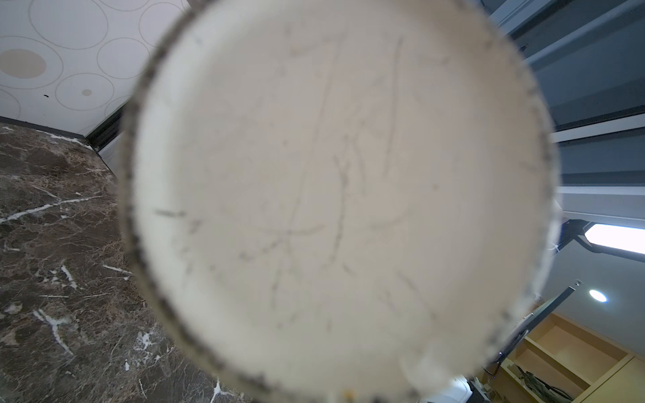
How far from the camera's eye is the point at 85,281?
13.94 inches

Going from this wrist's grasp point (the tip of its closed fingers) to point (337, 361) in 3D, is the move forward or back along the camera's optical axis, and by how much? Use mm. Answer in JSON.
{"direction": "back", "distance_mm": 26}

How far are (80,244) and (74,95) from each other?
33.4 centimetres

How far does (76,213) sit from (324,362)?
56.7cm

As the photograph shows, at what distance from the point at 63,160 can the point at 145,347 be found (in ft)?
1.30

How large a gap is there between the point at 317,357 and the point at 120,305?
0.47m

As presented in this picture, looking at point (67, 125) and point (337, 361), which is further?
point (67, 125)

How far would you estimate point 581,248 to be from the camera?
64.4 cm

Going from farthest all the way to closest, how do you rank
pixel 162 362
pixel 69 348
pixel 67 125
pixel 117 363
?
pixel 67 125 → pixel 162 362 → pixel 117 363 → pixel 69 348

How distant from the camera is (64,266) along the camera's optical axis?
1.129ft

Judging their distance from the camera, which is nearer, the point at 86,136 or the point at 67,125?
the point at 67,125

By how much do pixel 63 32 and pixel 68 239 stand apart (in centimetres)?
34.2

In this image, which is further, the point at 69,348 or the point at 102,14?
the point at 102,14

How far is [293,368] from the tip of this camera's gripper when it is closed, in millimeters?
52

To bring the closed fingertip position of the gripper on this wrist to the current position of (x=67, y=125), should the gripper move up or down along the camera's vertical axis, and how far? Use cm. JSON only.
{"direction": "up", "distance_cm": 22.1}

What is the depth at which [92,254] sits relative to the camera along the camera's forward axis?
0.39 m

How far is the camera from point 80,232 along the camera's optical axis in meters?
0.40

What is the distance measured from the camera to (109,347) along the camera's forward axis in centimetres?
32.7

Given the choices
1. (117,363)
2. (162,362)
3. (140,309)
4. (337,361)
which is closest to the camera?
(337,361)

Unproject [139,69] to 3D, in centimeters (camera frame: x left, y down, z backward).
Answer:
(43.6, -30.0, -54.5)

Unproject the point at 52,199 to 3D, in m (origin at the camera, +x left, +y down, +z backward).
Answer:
(0.467, -0.004, -0.392)

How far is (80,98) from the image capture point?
0.51 meters

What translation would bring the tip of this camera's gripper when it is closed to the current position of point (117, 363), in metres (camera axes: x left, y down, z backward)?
(0.290, 0.166, -0.229)

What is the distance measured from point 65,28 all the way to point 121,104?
21.0 centimetres

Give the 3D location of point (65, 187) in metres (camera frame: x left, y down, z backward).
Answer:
(0.483, -0.027, -0.426)

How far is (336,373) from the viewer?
66 mm

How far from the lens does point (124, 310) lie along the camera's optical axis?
375mm
